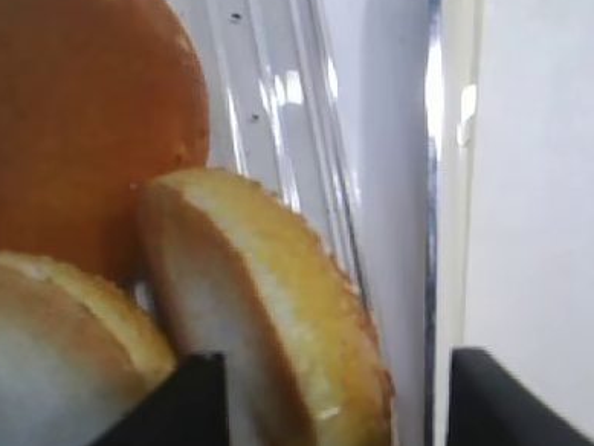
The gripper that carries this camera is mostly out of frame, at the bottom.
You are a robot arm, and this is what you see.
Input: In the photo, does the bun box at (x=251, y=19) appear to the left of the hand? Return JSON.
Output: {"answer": true}
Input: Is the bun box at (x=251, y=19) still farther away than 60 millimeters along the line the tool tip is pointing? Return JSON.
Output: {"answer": true}
